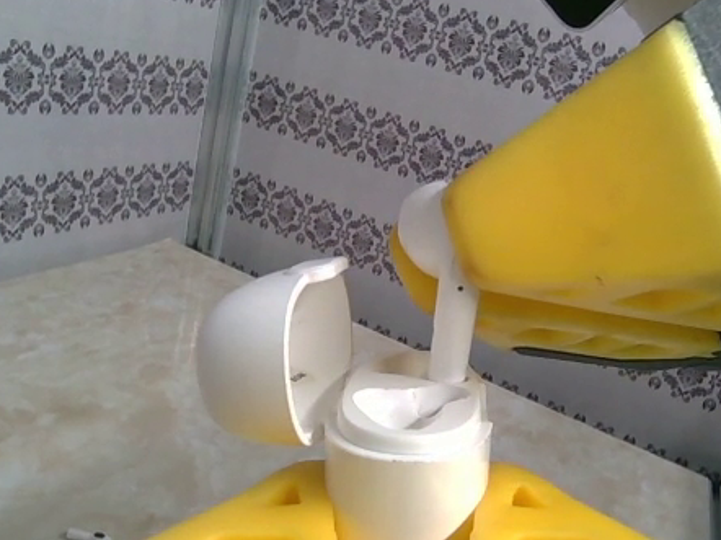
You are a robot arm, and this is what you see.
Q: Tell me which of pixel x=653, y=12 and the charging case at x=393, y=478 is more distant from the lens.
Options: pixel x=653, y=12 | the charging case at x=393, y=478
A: pixel x=653, y=12
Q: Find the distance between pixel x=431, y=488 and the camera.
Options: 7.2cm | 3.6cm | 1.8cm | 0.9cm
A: 7.2cm
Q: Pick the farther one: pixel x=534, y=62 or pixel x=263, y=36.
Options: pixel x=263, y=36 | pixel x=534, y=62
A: pixel x=263, y=36
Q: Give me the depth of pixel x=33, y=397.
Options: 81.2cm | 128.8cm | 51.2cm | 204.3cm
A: 51.2cm
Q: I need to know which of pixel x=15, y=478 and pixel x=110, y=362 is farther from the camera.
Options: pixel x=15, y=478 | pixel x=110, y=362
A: pixel x=110, y=362
